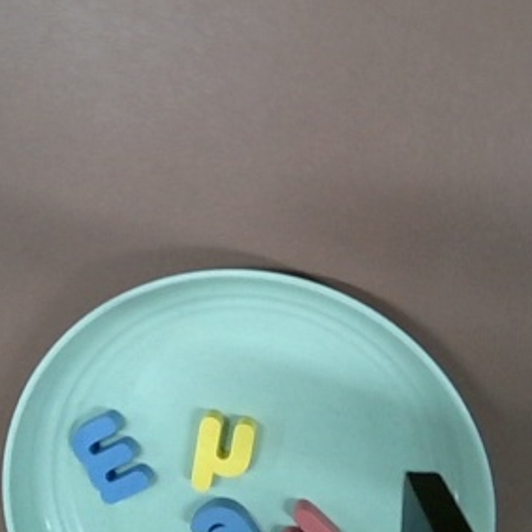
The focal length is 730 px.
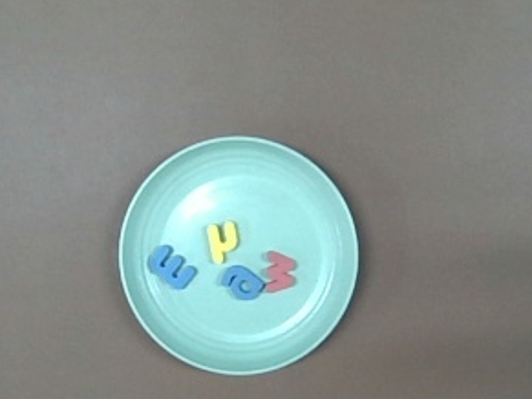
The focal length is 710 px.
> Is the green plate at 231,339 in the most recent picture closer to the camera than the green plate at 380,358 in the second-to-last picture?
nope
